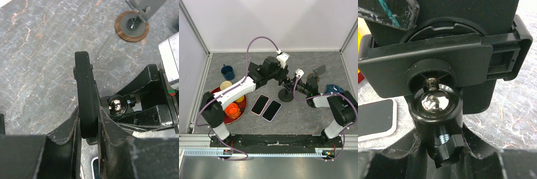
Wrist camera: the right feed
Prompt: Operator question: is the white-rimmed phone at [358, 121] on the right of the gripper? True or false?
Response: false

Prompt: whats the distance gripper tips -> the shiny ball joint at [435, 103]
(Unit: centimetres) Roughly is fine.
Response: about 7 cm

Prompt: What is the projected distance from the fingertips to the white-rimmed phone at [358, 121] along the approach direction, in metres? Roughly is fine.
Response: about 0.08 m

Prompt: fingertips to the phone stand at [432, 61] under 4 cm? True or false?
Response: false

